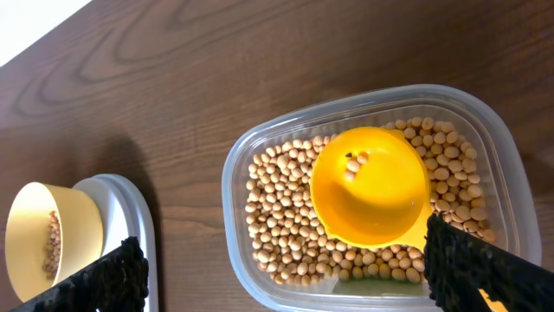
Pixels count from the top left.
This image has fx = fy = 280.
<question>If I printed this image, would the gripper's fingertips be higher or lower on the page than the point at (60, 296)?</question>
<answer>In the image, the gripper's fingertips appear higher than the point at (60, 296).</answer>
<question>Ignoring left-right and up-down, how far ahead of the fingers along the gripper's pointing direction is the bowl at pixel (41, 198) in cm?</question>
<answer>17.5 centimetres more.</answer>
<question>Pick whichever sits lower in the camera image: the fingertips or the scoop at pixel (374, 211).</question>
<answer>In the camera image, the fingertips appear lower than the scoop at pixel (374, 211).</answer>
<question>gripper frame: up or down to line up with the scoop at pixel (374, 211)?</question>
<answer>For pointing at the scoop at pixel (374, 211), the required vertical shift in the tool frame is down.</answer>
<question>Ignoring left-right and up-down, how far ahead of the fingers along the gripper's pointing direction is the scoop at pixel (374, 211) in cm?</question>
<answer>7.0 centimetres more.</answer>
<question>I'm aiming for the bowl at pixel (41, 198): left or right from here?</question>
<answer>Left for the bowl at pixel (41, 198).</answer>
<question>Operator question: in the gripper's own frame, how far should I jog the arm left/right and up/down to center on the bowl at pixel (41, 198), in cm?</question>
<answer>To line the gripper up with the bowl at pixel (41, 198) in its own frame, it should move 24.9 centimetres to the left and 9.4 centimetres down.</answer>
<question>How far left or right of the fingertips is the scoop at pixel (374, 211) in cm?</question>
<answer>6.1 centimetres to the right to line up with the scoop at pixel (374, 211).</answer>
